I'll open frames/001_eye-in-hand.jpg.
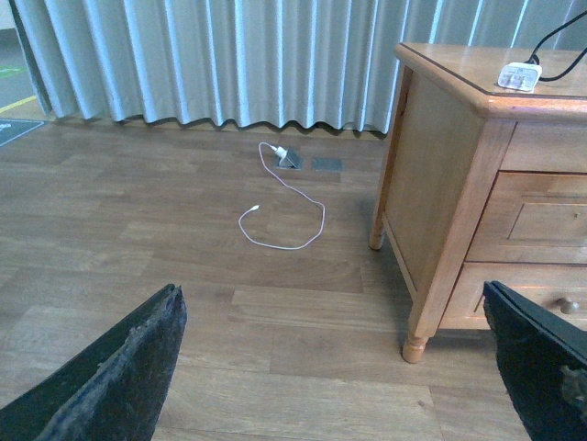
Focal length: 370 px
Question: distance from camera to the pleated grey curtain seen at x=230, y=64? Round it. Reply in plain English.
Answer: Measured from the camera, the pleated grey curtain seen at x=230, y=64 is 164 cm away.

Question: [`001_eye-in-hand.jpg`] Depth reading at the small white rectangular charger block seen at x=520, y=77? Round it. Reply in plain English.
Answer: From where the picture was taken, the small white rectangular charger block seen at x=520, y=77 is about 41 cm away.

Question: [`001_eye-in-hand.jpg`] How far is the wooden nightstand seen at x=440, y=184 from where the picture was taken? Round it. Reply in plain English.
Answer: Seen from the camera, the wooden nightstand seen at x=440, y=184 lies at a depth of 56 cm.

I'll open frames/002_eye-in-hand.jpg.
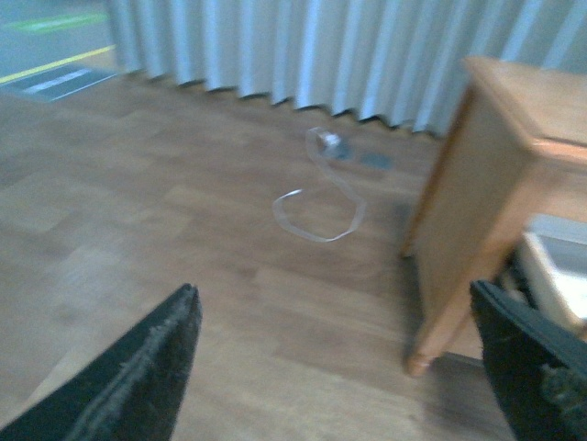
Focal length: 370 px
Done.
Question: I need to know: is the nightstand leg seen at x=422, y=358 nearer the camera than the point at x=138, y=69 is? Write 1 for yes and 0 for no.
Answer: 1

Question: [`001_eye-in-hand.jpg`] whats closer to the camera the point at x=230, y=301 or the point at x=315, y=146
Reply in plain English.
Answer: From the camera's viewpoint, the closer of the point at x=230, y=301 and the point at x=315, y=146 is the point at x=230, y=301.

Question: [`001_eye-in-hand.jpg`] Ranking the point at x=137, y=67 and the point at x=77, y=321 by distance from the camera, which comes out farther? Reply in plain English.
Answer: Depth comparison of the point at x=137, y=67 and the point at x=77, y=321: the farther is the point at x=137, y=67.

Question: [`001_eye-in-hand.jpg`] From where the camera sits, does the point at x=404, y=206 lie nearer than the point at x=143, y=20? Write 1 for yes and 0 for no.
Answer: 1

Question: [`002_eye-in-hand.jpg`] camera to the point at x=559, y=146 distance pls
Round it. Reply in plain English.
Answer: The depth of the point at x=559, y=146 is 40 cm.

